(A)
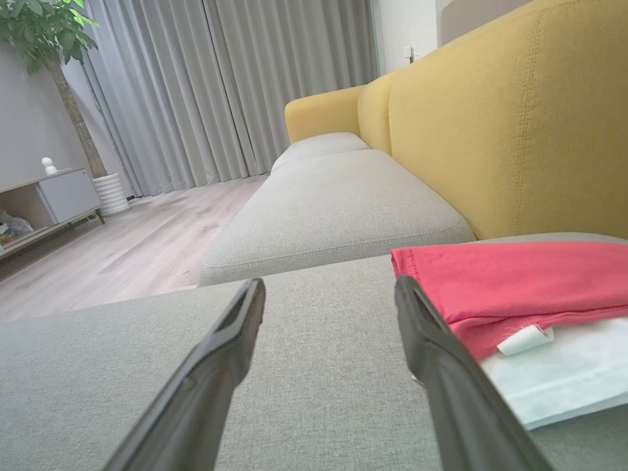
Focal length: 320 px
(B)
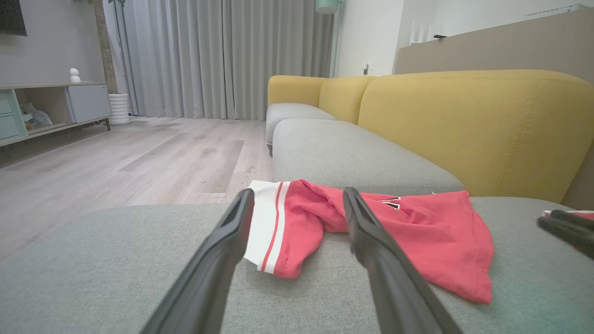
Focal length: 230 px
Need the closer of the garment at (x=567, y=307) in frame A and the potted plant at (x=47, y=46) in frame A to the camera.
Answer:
the garment
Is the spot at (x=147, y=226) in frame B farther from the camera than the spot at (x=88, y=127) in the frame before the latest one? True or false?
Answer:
false
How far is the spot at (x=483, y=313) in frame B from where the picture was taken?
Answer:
0.21 metres
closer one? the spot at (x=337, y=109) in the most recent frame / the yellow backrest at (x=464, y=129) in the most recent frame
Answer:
the yellow backrest at (x=464, y=129) in the most recent frame
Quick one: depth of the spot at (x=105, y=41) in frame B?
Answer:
2.40 metres
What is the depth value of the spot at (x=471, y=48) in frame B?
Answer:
1.07 metres
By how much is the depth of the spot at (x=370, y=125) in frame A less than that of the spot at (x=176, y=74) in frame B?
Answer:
1.22 metres
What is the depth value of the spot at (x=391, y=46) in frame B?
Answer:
1.74 metres
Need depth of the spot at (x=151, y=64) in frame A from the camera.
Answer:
3.41 metres
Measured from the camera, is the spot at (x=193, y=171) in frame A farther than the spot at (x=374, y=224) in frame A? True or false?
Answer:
true
